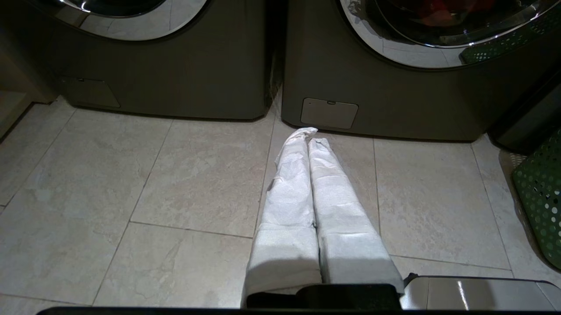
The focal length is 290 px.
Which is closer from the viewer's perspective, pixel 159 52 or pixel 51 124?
pixel 159 52

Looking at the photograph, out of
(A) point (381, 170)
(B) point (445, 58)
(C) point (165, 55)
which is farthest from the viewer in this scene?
(A) point (381, 170)

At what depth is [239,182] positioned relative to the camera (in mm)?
867

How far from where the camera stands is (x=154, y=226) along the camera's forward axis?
78.6cm

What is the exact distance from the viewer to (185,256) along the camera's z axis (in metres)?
0.74

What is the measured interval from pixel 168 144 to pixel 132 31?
35.4 cm

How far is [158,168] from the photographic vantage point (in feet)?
2.91

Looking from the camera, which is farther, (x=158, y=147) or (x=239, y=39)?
(x=158, y=147)

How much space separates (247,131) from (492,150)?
2.730 ft

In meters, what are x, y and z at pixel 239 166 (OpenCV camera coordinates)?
(-0.125, 0.019, 0.901)

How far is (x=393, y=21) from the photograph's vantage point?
63.2 cm

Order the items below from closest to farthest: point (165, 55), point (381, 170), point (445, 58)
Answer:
point (445, 58), point (165, 55), point (381, 170)

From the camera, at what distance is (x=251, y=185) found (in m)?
0.86

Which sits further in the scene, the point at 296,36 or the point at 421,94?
the point at 421,94

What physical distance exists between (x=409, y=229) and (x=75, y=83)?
3.568 feet

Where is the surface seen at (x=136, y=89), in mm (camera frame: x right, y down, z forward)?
(-437, -217, 879)

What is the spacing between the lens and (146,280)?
27.93 inches

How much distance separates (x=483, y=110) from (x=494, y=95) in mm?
61

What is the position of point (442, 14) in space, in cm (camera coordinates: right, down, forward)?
(35.9, -32.3, 63.3)

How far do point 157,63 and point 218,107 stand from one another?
0.22 m

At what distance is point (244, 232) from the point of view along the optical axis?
782 mm

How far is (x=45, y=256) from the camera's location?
0.74 m

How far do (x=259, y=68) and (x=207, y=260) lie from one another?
539mm
